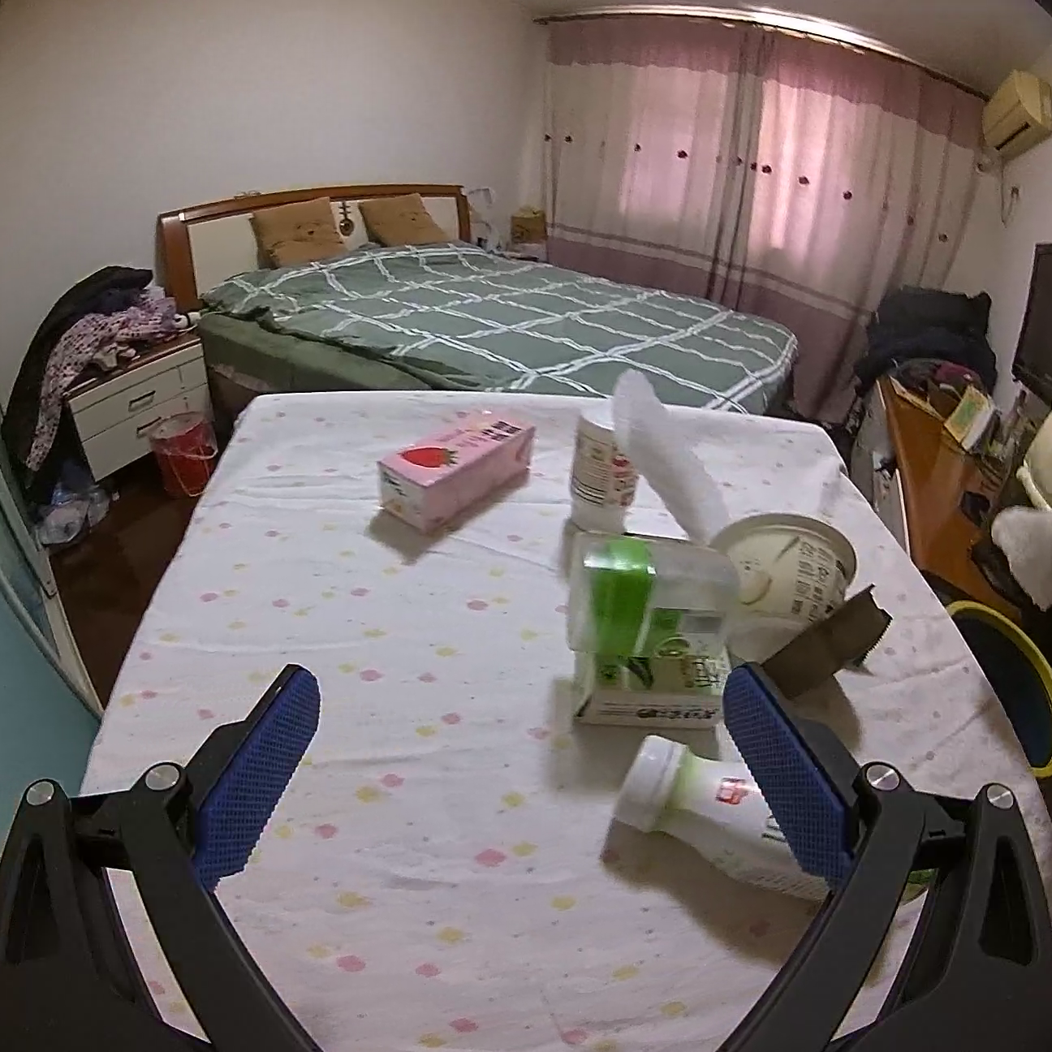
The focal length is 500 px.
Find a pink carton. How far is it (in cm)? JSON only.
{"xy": [463, 463], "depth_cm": 33.2}
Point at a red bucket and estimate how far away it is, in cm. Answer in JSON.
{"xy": [183, 441], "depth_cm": 146.9}
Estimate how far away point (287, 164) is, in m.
1.742
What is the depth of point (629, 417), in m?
0.248
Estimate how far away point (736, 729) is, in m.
0.100
